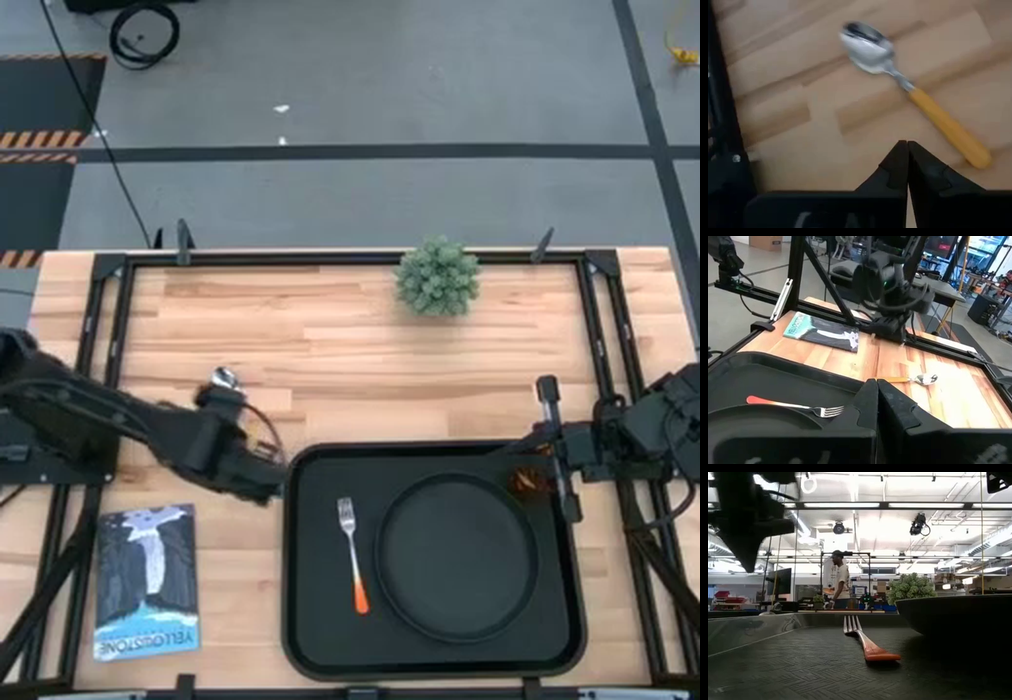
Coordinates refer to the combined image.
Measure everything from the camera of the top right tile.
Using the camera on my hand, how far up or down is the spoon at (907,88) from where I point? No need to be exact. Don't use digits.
Up by one centimetre.
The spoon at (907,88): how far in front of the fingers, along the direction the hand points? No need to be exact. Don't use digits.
Eleven centimetres.
